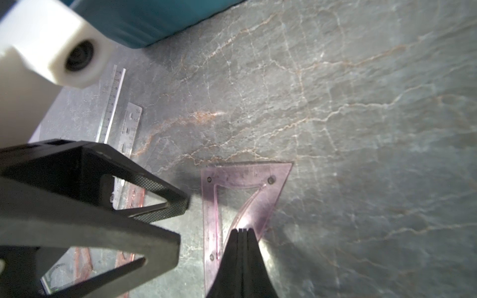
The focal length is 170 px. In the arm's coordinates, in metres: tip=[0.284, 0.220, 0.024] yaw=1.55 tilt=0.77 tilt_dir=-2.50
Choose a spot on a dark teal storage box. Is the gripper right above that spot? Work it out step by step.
Dark teal storage box: at (136, 23)
Spot straight below the gripper: (252, 232)
Error right in the image ≈ -0.095 m
Error up in the image ≈ 0.155 m
Image right, in the arm's axes = (cos(yaw), sin(yaw)) = (cos(1.55), sin(1.55)) = (0.021, 1.000)
Image up, in the arm's axes = (-sin(yaw), cos(yaw)) = (-1.000, 0.021)
Move = error right * image right + error up * image up = -0.095 * (0.021, 1.000) + 0.155 * (-1.000, 0.021) = (-0.157, -0.092) m
Target = tip + move = (0.284, 0.220) + (-0.157, -0.092) = (0.127, 0.128) m
Length of the move = sqrt((-0.157)^2 + (-0.092)^2) = 0.182 m
Lined up (within 0.02 m)? 0.182 >= 0.02, so no
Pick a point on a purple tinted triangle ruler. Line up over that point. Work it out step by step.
Purple tinted triangle ruler: at (265, 176)
Spot straight below the gripper: (252, 232)
Error right in the image ≈ 0.010 m
Error up in the image ≈ 0.033 m
Image right, in the arm's axes = (cos(yaw), sin(yaw)) = (cos(1.55), sin(1.55)) = (0.021, 1.000)
Image up, in the arm's axes = (-sin(yaw), cos(yaw)) = (-1.000, 0.021)
Move = error right * image right + error up * image up = 0.010 * (0.021, 1.000) + 0.033 * (-1.000, 0.021) = (-0.033, 0.011) m
Target = tip + move = (0.284, 0.220) + (-0.033, 0.011) = (0.251, 0.231) m
Length of the move = sqrt((-0.033)^2 + 0.011^2) = 0.035 m
Lined up before moving (within 0.02 m)? 0.035 >= 0.02, so no
